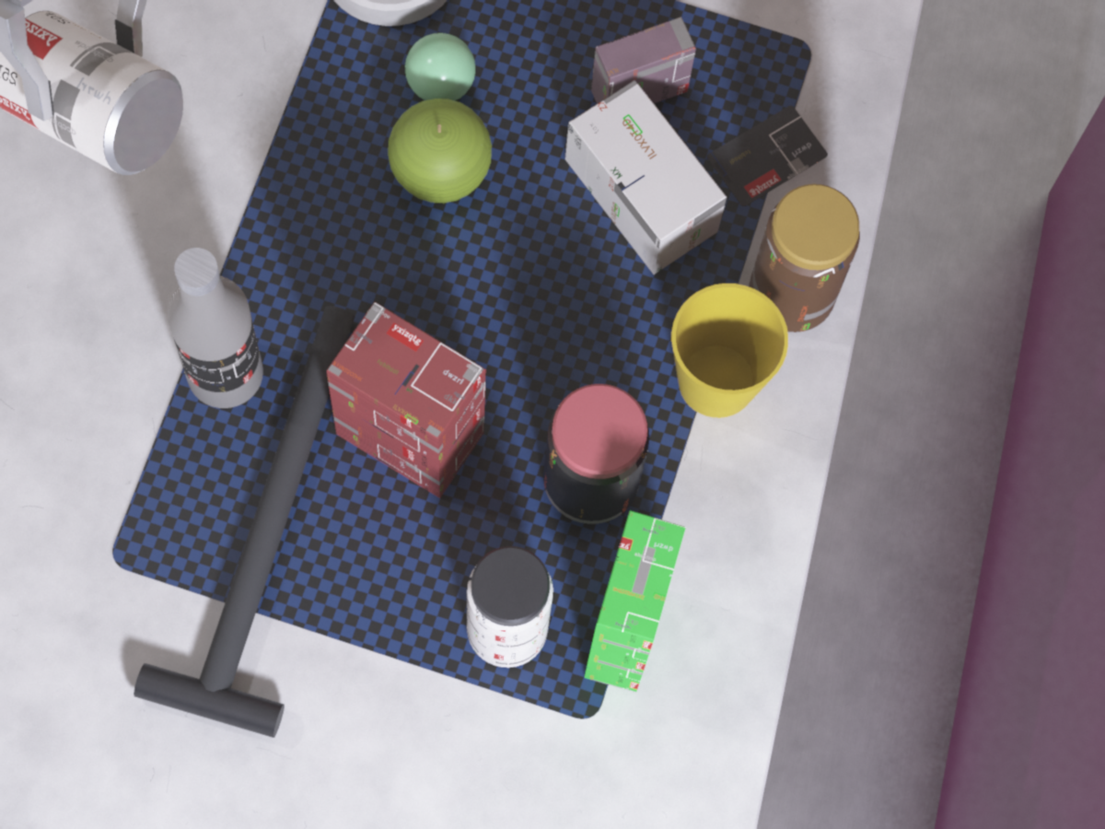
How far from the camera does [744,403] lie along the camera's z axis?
6.465 ft

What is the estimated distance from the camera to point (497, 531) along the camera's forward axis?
1.98m

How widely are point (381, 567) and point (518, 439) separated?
0.487 ft

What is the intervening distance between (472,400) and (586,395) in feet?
0.27

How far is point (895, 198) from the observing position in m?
2.91

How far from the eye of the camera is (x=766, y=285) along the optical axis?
1969 millimetres

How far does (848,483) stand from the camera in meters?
2.81

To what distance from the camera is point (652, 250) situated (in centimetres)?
200.7

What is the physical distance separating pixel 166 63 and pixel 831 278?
0.58 meters

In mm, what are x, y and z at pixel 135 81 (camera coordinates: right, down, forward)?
(-267, -213, 1630)

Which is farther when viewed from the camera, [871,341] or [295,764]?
[871,341]

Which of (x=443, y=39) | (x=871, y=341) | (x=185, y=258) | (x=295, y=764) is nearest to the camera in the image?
(x=185, y=258)

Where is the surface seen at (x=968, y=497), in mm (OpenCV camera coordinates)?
(459, 92, 2805)

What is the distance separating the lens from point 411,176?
200.2cm

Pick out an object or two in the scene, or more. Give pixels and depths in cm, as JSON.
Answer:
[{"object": "can", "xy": [97, 95], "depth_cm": 163.0}]

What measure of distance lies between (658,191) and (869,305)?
92.8 cm

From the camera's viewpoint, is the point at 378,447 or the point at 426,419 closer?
the point at 426,419

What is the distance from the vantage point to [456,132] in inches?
78.52
